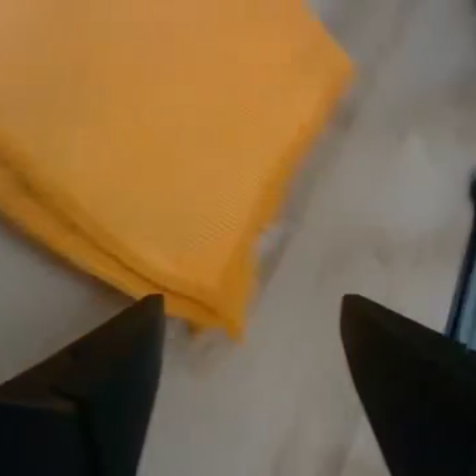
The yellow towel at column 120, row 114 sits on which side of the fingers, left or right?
left
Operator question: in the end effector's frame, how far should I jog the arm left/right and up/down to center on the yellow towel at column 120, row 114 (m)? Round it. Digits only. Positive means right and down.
(-0.05, -0.05)
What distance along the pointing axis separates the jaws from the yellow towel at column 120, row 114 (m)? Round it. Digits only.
0.06
